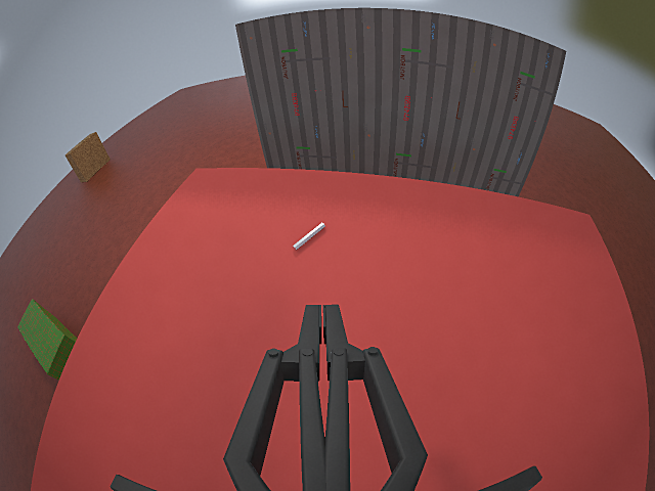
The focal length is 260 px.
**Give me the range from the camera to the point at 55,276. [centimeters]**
118.4 cm, roughly.

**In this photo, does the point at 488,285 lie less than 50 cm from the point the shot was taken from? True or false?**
True.

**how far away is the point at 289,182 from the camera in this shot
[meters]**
I'd estimate 0.463 m.

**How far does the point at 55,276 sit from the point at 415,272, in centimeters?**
I get 231.0 cm.

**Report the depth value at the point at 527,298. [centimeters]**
I'd estimate 27.2 cm.

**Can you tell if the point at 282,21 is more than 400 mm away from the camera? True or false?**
True.

